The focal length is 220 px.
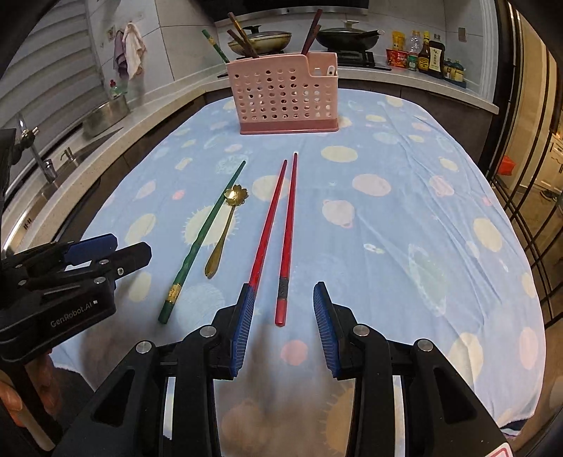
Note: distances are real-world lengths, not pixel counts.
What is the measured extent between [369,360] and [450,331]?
13.0 centimetres

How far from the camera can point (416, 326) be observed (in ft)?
0.446

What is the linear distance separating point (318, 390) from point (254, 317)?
0.074m

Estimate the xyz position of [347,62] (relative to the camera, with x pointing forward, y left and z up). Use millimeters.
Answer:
(703, -285, 765)

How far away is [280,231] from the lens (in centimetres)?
21.4

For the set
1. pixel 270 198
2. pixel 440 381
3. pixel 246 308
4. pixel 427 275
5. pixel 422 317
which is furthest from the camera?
pixel 270 198

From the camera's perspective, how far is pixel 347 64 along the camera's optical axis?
2.198ft

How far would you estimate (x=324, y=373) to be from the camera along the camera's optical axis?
127 millimetres

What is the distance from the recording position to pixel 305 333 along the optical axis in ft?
0.488

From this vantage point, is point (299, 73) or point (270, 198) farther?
point (299, 73)

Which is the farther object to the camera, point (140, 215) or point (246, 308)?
point (140, 215)

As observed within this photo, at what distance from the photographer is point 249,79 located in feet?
0.951

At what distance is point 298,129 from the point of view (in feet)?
1.166

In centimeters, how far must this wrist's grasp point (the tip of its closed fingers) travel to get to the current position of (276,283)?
5.0

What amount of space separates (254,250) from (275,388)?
0.406 feet

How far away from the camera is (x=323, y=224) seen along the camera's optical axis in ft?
0.699

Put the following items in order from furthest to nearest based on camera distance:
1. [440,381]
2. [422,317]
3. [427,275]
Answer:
[427,275], [422,317], [440,381]

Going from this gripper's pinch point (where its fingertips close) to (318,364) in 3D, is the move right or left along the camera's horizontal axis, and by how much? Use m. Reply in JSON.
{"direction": "right", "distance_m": 0.023}

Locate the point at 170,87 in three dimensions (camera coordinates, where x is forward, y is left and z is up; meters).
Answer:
(0.701, 0.496, 0.657)

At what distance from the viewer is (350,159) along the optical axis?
0.284 m

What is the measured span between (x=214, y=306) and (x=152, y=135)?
23.67 inches

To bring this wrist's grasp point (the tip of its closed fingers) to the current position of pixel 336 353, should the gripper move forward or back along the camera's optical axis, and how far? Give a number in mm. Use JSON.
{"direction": "back", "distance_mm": 59}

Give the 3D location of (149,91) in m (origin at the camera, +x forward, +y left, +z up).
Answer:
(0.713, 0.636, 0.688)

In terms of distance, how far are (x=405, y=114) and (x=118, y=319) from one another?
0.640 meters

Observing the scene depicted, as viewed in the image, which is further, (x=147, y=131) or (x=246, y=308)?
(x=147, y=131)

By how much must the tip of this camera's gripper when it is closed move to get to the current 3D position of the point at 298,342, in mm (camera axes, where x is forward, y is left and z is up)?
(15, -10, -41)
